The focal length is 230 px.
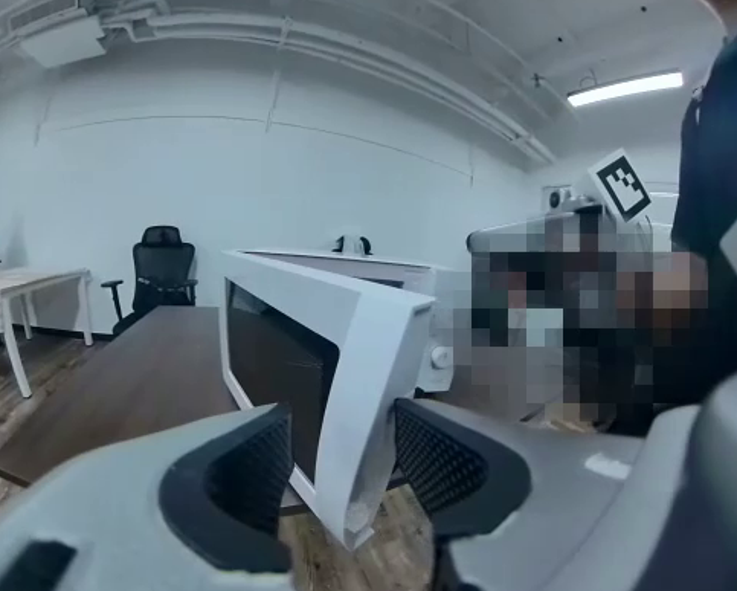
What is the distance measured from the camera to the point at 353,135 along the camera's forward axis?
2.029 m

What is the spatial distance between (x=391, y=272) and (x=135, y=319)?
1.867 meters

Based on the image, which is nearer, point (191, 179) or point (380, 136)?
point (191, 179)

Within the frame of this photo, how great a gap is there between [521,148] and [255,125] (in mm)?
3328

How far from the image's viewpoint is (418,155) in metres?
2.387

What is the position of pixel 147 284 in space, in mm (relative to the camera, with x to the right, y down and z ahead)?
(-1644, -75, 1270)

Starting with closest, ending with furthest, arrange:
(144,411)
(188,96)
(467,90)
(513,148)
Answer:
(144,411), (188,96), (467,90), (513,148)

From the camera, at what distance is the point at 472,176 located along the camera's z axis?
2.787 metres

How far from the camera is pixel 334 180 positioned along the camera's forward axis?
2.054 metres

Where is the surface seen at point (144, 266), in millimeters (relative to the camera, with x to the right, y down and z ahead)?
(-1722, -222, 1293)

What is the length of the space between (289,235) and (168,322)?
1559 millimetres

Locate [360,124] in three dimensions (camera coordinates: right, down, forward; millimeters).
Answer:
(-38, -1747, 2036)

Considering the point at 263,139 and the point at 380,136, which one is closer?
the point at 263,139

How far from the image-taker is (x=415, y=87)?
1.822 m

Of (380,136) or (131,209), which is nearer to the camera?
(131,209)

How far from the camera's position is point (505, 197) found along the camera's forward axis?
10.361ft

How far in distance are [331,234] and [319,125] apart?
1.079 m

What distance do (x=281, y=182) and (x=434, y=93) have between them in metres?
1.815

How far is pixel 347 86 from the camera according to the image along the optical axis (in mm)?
1881

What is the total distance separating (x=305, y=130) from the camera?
1829 mm

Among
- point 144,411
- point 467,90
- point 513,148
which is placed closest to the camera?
point 144,411

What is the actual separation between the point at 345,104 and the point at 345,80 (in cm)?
31.0

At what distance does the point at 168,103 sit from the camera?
1.213 m
